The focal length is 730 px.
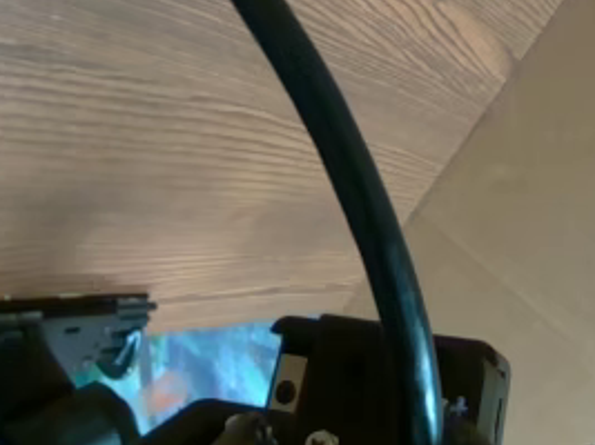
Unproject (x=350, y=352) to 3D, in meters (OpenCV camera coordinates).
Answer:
(0.014, 0.034, 0.189)

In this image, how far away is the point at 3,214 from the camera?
51.3 cm

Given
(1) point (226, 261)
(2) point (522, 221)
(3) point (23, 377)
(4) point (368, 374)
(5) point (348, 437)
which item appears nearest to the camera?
(5) point (348, 437)

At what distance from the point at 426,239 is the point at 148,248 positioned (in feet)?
1.461

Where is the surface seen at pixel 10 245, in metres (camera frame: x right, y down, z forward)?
(-0.203, 0.016, 0.535)

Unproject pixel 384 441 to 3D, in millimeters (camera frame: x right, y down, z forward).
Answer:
(18, 46, 152)

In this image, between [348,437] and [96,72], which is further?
[96,72]

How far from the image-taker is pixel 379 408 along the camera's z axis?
7.05 inches

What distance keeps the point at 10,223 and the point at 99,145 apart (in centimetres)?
8.1

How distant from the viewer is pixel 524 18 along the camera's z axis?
2.721ft

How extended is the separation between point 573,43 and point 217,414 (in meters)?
0.830

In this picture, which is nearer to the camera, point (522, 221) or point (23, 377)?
point (23, 377)

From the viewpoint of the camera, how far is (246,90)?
59.0 cm

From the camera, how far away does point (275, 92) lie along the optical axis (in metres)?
0.616

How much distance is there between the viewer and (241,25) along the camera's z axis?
53.9 centimetres

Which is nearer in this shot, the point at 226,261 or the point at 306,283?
the point at 226,261

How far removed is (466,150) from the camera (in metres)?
0.940

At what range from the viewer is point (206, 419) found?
16.1 cm

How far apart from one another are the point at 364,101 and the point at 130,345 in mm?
321

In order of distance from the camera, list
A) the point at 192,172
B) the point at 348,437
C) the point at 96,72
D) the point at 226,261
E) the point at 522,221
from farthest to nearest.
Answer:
the point at 522,221, the point at 226,261, the point at 192,172, the point at 96,72, the point at 348,437

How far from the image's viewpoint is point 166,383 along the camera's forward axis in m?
1.226

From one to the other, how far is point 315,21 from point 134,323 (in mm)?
313
